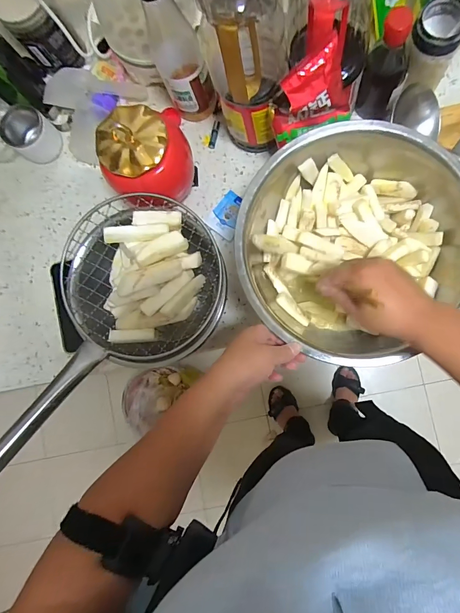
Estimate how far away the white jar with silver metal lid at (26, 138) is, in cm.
53.6
